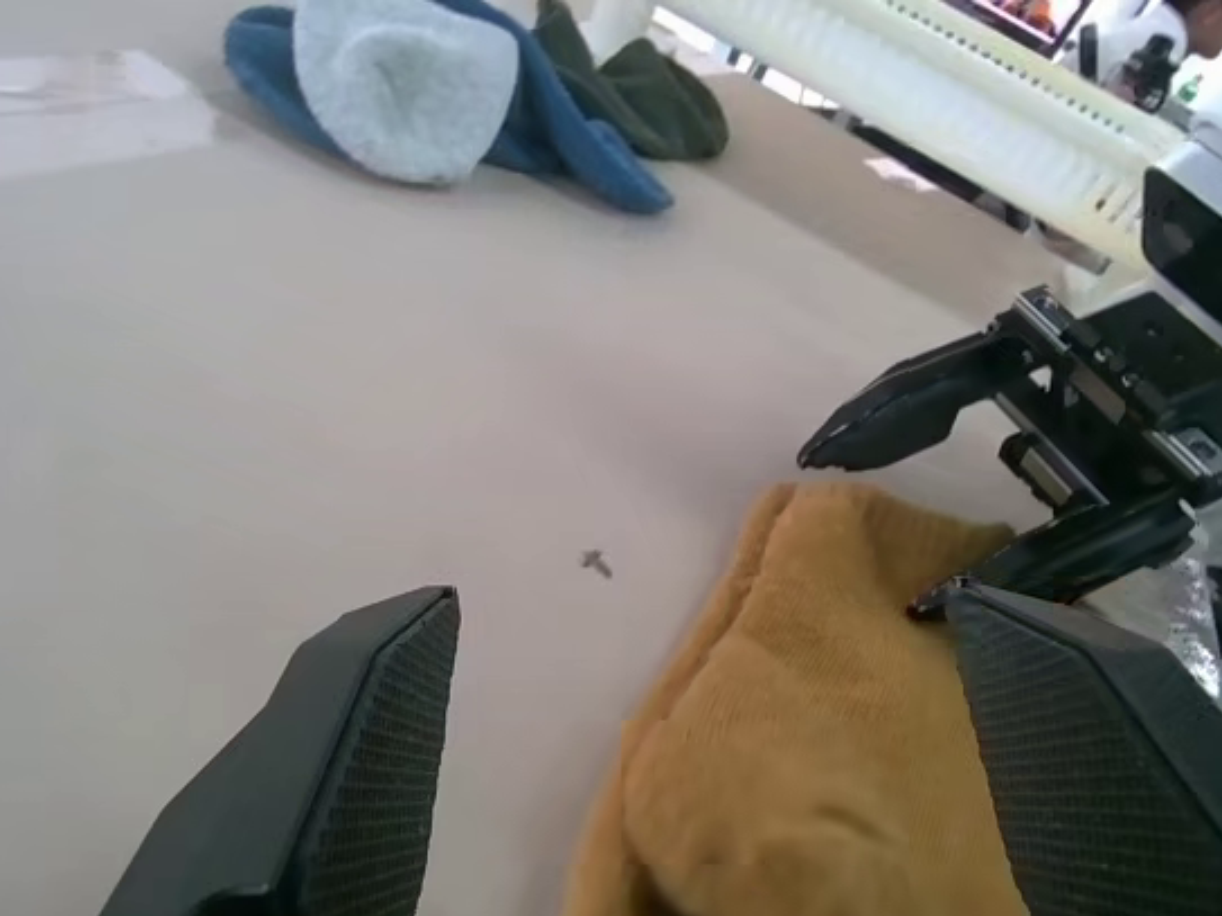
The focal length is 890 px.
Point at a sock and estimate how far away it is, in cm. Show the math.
Pixel: (408, 79)
Edge pixels: (302, 92), (514, 92)
Size in the image = 514 − 302 = 212 px
Actual size ≈ 7.5 cm
Distance = focal length × actual size / size in the image = 890 × 7.5 / 212 = 31.5 cm
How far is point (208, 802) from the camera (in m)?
0.063
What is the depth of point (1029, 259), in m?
0.602
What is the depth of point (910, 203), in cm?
58.4
